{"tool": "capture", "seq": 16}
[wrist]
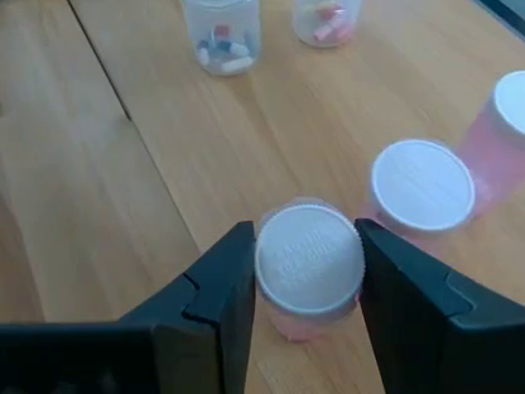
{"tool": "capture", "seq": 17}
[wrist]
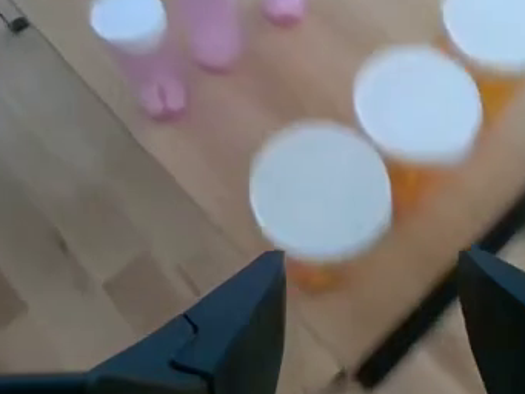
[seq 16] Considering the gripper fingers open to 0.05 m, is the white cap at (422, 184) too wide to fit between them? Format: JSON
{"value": false}

